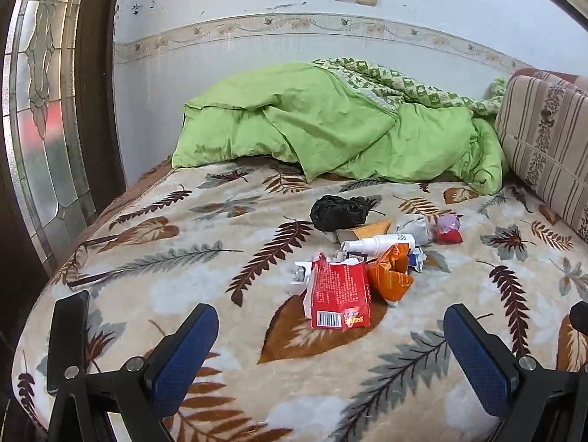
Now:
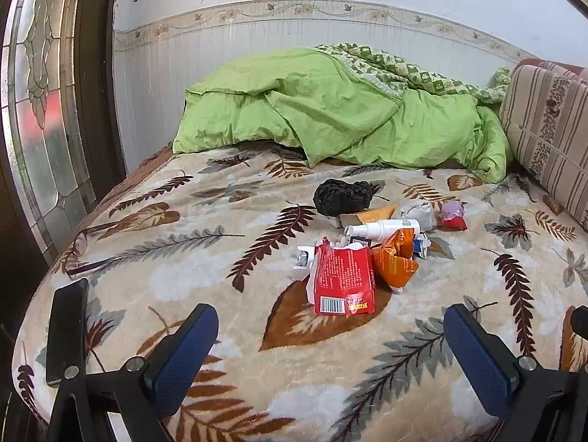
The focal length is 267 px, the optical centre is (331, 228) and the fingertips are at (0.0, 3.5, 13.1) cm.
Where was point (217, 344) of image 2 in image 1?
[216, 357]
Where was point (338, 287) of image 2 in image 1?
[334, 302]
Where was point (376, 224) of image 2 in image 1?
[371, 240]
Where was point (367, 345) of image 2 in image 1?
[363, 358]
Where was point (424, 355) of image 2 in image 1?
[420, 366]
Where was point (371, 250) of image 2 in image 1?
[367, 265]
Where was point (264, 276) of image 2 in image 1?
[262, 291]
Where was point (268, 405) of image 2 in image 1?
[266, 416]
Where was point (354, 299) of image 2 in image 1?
[351, 313]
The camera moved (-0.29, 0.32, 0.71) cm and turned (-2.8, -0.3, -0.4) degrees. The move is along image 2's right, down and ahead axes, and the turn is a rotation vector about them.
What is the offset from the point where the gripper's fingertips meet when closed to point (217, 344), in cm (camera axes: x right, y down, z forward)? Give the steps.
Same point in image 1: (216, 357)
Lens distortion: too large to triangulate
Estimated depth ≈ 23.1 cm
Right of the camera ≈ -11.5 cm
Down from the camera ≈ 11.7 cm
From the fingertips = (right, down, depth) - fingertips = (-11.5, 11.7, 23.1) - (0.0, 3.5, 13.1) = (-11.5, 8.2, 10.0) cm
Would closing now pinch that exact spot? no
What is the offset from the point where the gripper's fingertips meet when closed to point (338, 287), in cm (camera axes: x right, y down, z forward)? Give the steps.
Same point in image 1: (334, 302)
Lens distortion: small
With the camera's turn undone = (334, 302) rotated by (2.8, 0.3, 0.4) degrees = (335, 288)
Parallax in x = 335 - 338 = -3 px, too small to triangulate
Estimated depth ≈ 29.5 cm
Right of the camera ≈ 0.8 cm
Down from the camera ≈ 6.7 cm
From the fingertips = (right, down, depth) - fingertips = (0.8, 6.7, 29.5) - (0.0, 3.5, 13.1) = (0.8, 3.2, 16.4) cm
Would closing now pinch that exact spot? no
